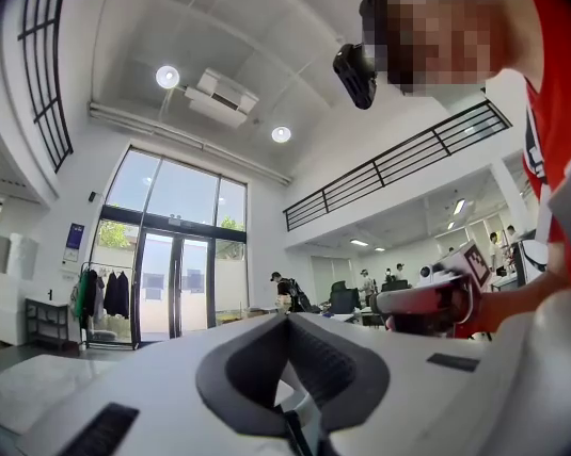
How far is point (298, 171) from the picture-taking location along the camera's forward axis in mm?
4638

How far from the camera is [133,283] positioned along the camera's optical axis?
1969mm

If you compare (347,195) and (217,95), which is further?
(347,195)

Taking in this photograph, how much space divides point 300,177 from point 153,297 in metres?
4.503

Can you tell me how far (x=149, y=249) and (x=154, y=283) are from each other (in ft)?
2.068

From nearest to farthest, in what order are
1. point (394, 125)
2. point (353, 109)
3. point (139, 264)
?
point (139, 264) → point (394, 125) → point (353, 109)

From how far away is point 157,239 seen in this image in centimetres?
254.6

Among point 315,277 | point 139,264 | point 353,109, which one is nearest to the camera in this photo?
point 139,264

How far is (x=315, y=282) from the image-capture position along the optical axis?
4819mm

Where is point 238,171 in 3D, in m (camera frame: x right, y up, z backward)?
(-1.211, 1.498, -3.989)

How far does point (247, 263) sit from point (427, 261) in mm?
5873

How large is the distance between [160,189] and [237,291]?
274.8 cm

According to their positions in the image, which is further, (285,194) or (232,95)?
(285,194)

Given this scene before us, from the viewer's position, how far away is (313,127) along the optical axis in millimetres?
3968

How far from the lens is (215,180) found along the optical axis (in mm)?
3791

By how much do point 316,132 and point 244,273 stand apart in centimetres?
413.2

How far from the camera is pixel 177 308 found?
2.402 metres

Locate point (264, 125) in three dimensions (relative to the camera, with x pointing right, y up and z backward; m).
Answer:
(-0.542, 2.721, -3.839)

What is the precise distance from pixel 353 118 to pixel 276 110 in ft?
6.221

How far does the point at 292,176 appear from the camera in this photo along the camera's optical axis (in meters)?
4.770

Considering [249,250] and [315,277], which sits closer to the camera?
[249,250]

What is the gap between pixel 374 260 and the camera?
5863 mm

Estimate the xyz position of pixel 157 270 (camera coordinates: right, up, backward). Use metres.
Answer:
(-2.320, -0.753, -2.391)
